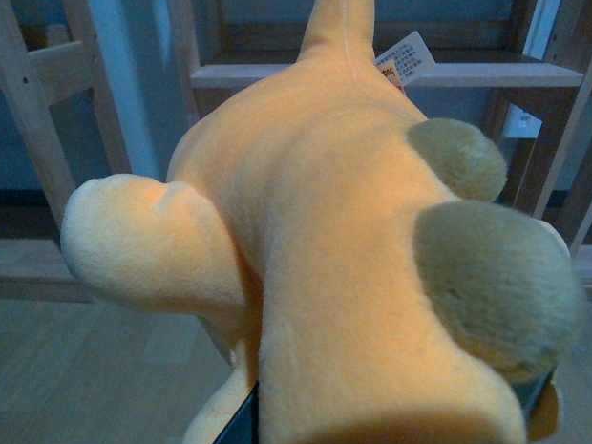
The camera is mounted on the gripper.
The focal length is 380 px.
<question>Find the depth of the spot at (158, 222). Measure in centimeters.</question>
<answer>11 cm from the camera.</answer>
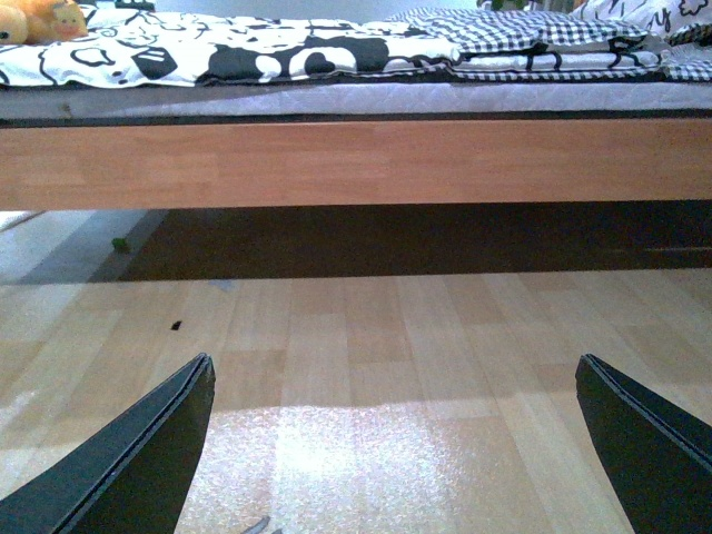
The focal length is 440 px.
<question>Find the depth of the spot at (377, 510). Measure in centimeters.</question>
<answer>62 cm from the camera.</answer>
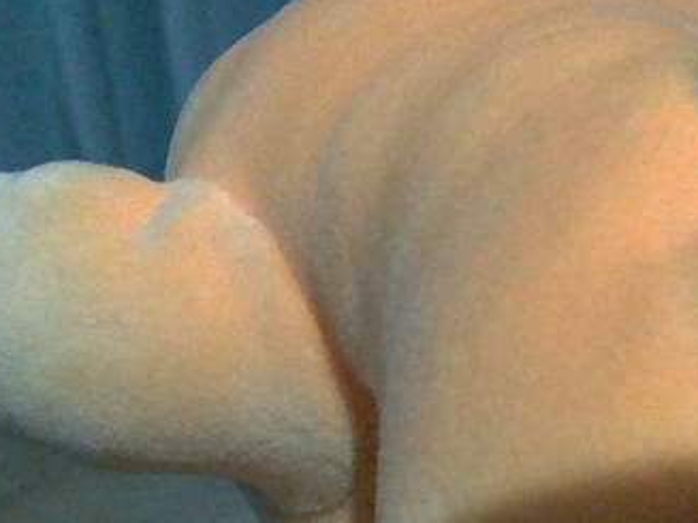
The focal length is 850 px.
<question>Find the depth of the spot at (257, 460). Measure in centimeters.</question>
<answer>12 cm from the camera.</answer>
